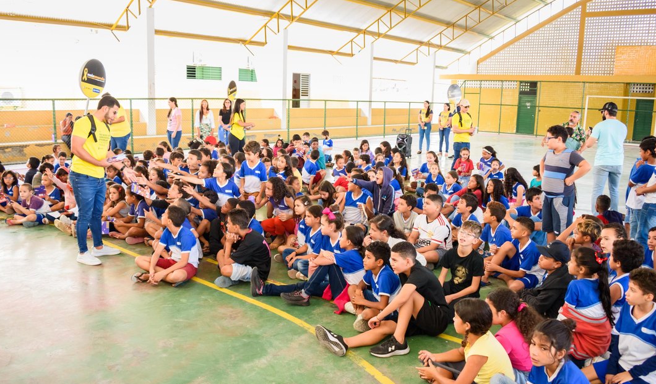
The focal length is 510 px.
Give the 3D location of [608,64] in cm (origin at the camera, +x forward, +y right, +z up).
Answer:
(2496, 1375, 627)

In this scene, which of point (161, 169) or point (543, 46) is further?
point (543, 46)

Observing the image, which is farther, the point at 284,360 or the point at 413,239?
the point at 413,239

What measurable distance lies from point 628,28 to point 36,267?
26.8 meters

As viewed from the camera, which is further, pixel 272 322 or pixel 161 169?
pixel 161 169

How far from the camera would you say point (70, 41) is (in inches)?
663

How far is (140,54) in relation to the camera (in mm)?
17046

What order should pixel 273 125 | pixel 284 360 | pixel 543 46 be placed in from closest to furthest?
pixel 284 360, pixel 273 125, pixel 543 46

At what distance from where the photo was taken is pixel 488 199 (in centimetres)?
723

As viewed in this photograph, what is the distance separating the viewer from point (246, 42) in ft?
69.6

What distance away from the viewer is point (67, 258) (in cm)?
620

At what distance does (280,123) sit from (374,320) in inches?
724

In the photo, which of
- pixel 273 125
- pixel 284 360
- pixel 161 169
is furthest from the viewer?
pixel 273 125

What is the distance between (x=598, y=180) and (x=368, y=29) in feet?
60.3

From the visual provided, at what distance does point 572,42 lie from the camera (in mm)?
26127

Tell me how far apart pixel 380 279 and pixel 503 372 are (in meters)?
1.37

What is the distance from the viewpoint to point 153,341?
4.23m

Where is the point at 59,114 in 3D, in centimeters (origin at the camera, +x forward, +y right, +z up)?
(1626, -857, 246)

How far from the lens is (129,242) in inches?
270

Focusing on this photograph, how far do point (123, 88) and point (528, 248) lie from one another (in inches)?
633

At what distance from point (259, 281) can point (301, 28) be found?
59.1 ft

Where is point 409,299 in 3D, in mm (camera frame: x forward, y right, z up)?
(4106, 655, -867)

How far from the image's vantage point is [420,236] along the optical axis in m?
5.96
